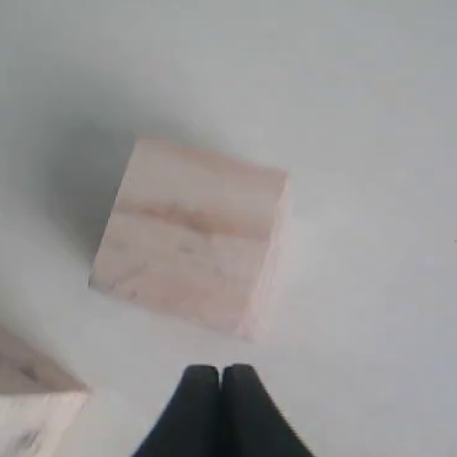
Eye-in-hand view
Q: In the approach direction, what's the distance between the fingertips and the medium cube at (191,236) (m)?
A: It's 0.099 m.
